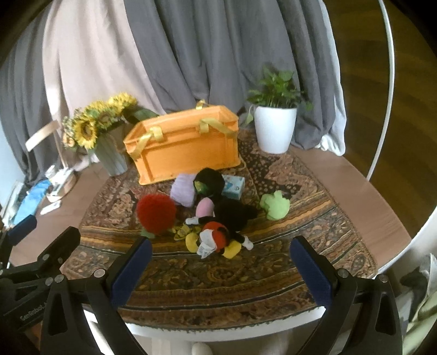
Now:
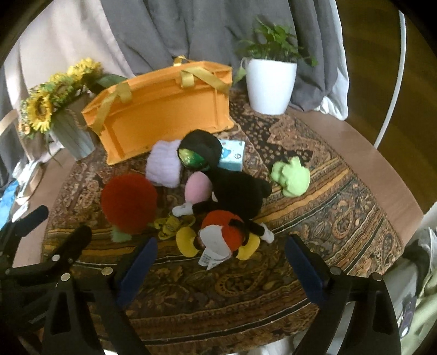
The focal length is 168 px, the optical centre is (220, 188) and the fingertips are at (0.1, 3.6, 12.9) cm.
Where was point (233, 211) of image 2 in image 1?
[223, 223]
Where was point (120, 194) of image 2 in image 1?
[149, 208]
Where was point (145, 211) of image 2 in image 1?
[167, 221]
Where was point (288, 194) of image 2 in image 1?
[270, 218]
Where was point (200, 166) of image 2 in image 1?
[207, 193]
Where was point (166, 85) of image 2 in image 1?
[188, 130]
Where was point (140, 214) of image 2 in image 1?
[163, 222]
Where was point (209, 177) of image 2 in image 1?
[212, 201]
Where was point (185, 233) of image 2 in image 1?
[191, 236]
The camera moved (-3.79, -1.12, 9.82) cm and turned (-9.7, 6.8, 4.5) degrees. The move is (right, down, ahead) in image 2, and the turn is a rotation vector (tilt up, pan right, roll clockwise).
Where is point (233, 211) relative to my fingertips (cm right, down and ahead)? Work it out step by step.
Same point in image 1: (223, 223)
Lens distortion: small
Corrected for the turn = (223, 223) rotated by (9.7, -6.8, -4.5) degrees = (205, 195)
Disparity in x = 205 - 233 = -28 px
Pixels from centre = 205 - 220 = -15 px
Depth = (focal length × move right - pixels from centre × move ahead) / disparity = (168 × (-3.79) - (-15) × 9.82) / (-28) = (-636.72 - (-147.3)) / (-28) = -489.42 / (-28) = 17.5 cm
Right of the camera = (x - centre x) × depth / focal length = (233 - 220) × 17.5 / 168 = 1.4 cm
Down from the camera = (y - centre y) × depth / focal length = (211 - 188) × 17.5 / 168 = 2.4 cm
Offset = (right, down, depth) - fingertips = (1.4, 2.4, 17.5) - (0.1, 3.6, 12.9) = (1.3, -1.2, 4.6) cm
Between the fingers? no
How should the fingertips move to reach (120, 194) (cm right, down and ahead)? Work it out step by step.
Same point in image 1: (149, 208)
Lens distortion: too large to triangulate
Estimated depth ≈ 18.0 cm
Right of the camera ≈ -12.3 cm
Down from the camera ≈ 0.8 cm
Offset = (right, down, depth) - fingertips = (-12.3, 0.8, 18.0) - (0.1, 3.6, 12.9) = (-12.4, -2.8, 5.1) cm
Between the fingers? no
